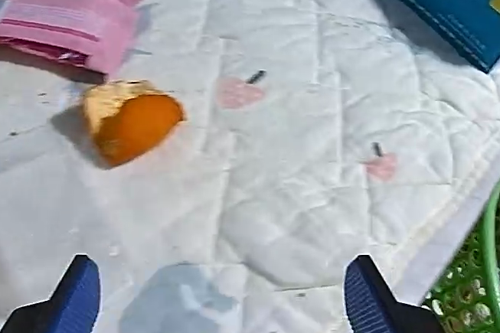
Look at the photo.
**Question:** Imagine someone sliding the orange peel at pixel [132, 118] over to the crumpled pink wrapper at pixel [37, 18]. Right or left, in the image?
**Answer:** left

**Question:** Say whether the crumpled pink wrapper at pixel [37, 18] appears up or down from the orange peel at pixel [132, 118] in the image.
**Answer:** up

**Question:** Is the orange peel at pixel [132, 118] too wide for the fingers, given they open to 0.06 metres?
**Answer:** no

